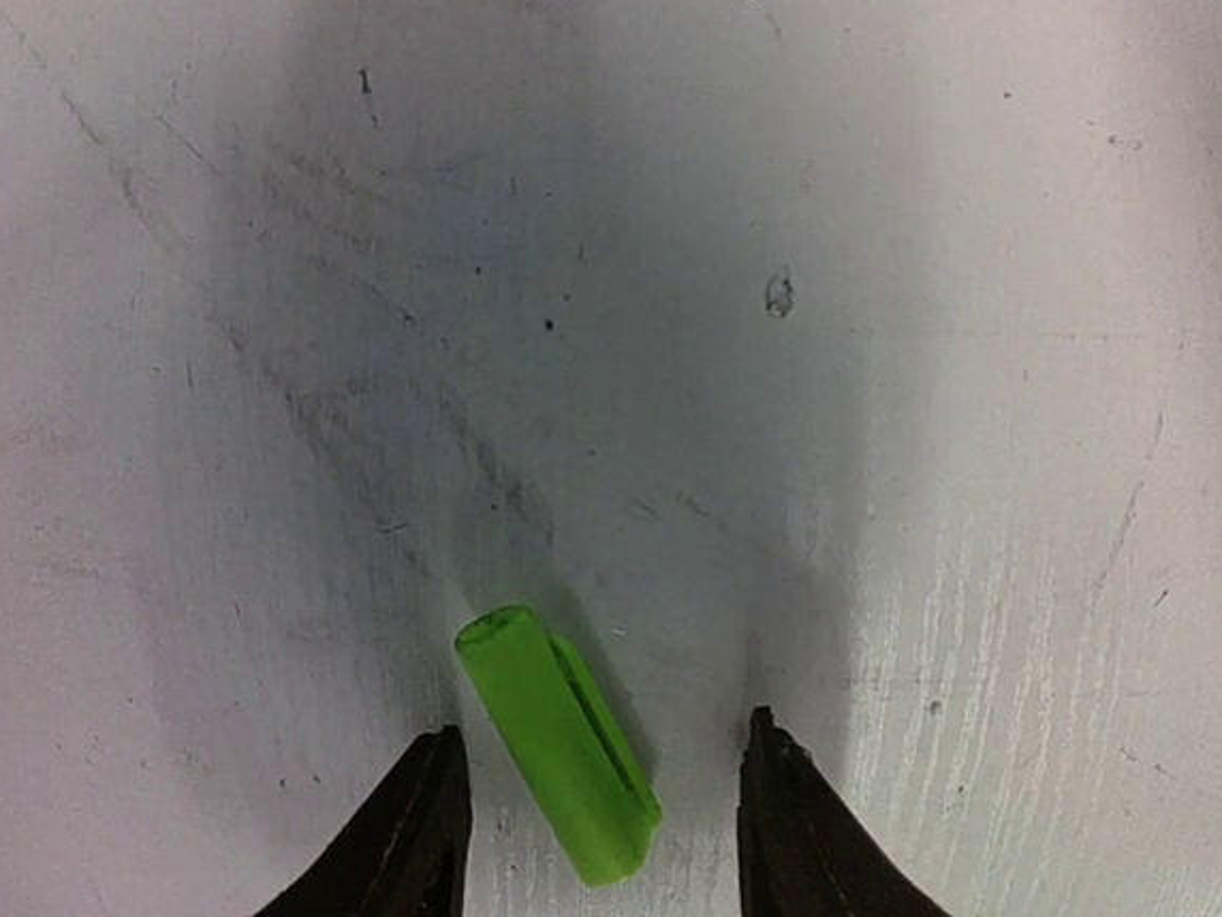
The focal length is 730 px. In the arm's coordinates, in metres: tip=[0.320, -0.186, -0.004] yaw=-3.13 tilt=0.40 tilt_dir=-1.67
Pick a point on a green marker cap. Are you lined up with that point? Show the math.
Green marker cap: pixel (535, 682)
Spot straight below the gripper: (612, 759)
Gap right in the image: about -0.010 m
Gap up in the image: about 0.016 m
Image right, in the arm's axes = (cos(yaw), sin(yaw)) = (cos(-3.13), sin(-3.13)) = (-1.000, -0.012)
Image up, in the arm's axes = (-sin(yaw), cos(yaw)) = (0.012, -1.000)
Move = gap right * image right + gap up * image up = -0.010 * (-1.000, -0.012) + 0.016 * (0.012, -1.000) = (0.010, -0.016) m
New position = tip + move = (0.320, -0.186) + (0.010, -0.016) = (0.330, -0.202) m
Distance to move = sqrt(0.010^2 + (-0.016)^2) = 0.019 m
Lined up (within 0.02 m)? 0.019 < 0.02, so yes
